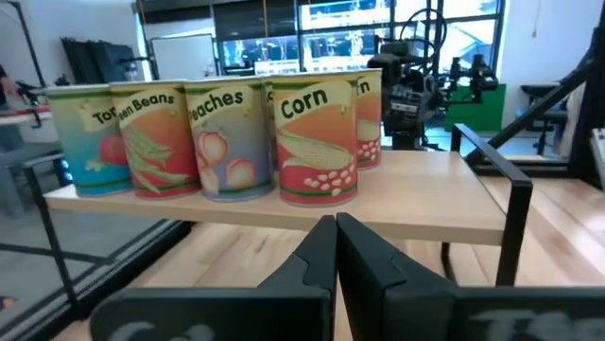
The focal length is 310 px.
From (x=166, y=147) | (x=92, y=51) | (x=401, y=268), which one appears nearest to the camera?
(x=401, y=268)

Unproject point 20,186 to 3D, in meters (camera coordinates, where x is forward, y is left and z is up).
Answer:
(2.540, 2.391, -0.106)

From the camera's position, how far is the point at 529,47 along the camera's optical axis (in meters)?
3.585

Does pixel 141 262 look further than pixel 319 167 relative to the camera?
Yes

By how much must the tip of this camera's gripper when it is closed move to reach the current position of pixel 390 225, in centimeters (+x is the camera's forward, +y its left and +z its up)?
(9.8, -4.8, -1.7)

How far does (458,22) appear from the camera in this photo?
3893 millimetres

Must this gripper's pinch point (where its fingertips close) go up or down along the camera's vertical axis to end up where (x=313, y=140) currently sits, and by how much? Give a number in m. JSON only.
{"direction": "up", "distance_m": 0.043}

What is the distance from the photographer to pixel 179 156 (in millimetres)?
261

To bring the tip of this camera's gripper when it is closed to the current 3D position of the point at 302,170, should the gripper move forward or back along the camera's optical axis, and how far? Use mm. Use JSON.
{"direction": "forward", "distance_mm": 120}

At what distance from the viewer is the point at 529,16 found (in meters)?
3.527

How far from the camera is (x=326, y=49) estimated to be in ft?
12.890

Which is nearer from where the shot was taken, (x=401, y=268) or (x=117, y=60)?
(x=401, y=268)

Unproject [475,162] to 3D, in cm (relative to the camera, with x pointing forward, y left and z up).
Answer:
(69.3, -38.9, 2.5)

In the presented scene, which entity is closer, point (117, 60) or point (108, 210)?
point (108, 210)

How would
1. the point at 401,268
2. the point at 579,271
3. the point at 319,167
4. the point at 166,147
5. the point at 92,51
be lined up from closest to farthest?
the point at 401,268 < the point at 319,167 < the point at 166,147 < the point at 579,271 < the point at 92,51

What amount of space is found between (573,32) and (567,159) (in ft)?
13.055

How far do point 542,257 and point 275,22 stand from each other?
4.154 m

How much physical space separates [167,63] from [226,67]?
0.848 metres

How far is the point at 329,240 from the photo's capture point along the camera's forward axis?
0.082 meters

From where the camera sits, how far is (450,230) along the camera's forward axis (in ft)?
0.649

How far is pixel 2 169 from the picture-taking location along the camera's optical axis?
96.58 inches

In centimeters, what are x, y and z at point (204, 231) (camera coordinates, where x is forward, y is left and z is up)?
(52.5, 17.3, -10.0)

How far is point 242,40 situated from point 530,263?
14.104 ft

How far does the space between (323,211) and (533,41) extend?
4551 millimetres

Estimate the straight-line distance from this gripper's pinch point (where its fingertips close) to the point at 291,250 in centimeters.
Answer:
35.9

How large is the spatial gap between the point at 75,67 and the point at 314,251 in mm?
4565

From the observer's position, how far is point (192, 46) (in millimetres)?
4147
